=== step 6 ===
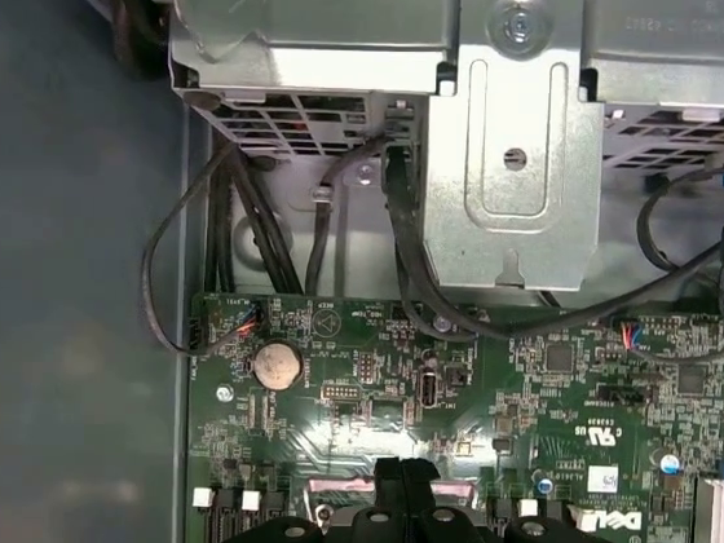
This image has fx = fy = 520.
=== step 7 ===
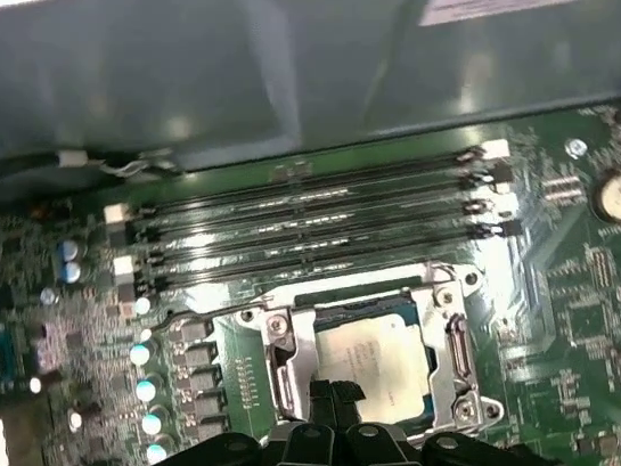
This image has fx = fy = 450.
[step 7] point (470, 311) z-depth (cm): 19
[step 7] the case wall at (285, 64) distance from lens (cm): 10
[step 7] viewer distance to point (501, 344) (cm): 19
